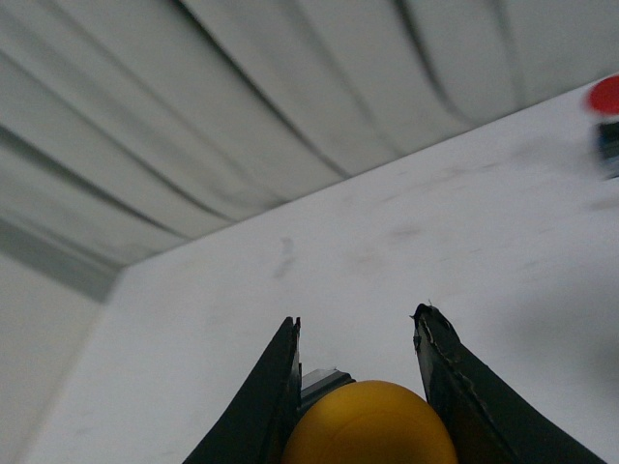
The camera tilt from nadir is 57 degrees.
